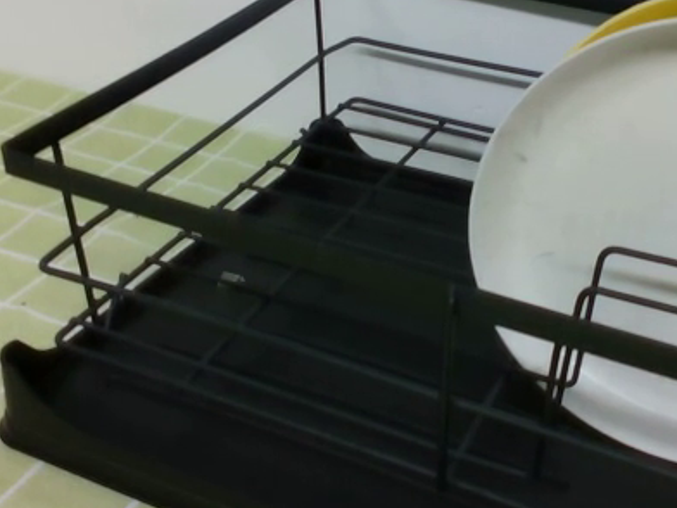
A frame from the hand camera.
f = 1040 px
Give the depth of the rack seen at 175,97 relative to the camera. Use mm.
About 692 mm.
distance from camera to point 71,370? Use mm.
Point 71,370 sits about 461 mm away.
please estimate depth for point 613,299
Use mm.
403 mm from the camera.
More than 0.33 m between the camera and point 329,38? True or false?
true
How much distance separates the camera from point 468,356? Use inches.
About 19 in from the camera.
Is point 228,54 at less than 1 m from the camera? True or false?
true
